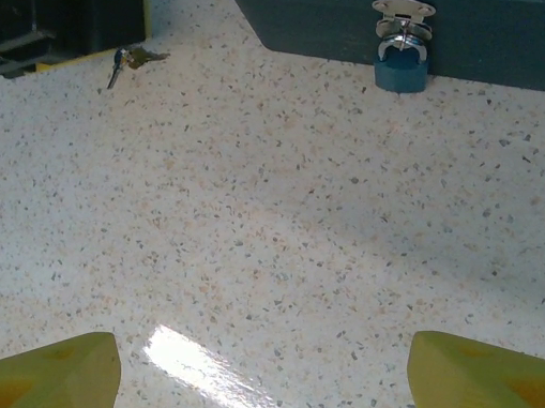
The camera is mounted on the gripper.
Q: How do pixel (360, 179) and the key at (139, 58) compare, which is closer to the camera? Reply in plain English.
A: That's pixel (360, 179).
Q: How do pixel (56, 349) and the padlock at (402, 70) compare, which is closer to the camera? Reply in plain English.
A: That's pixel (56, 349).
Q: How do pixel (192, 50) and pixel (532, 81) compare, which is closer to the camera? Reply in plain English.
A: That's pixel (532, 81).
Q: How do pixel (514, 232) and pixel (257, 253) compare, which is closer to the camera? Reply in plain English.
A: That's pixel (514, 232).
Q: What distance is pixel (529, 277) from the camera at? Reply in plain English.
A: It's roughly 190 mm from the lens.
